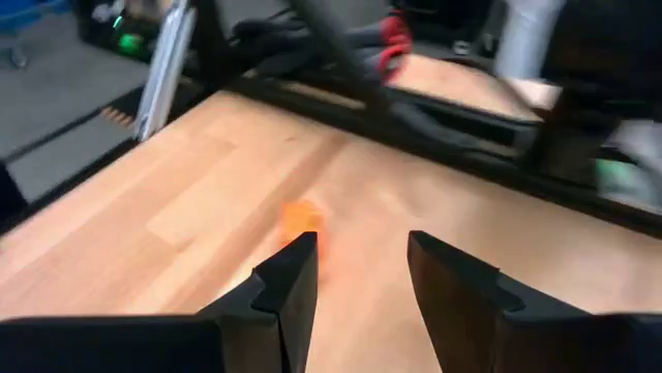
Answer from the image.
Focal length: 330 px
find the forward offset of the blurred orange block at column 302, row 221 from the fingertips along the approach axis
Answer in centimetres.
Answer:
11.7 centimetres in the pointing direction.
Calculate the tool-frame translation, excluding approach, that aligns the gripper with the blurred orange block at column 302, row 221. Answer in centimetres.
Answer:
Shift 3.3 centimetres left and 4.9 centimetres down.
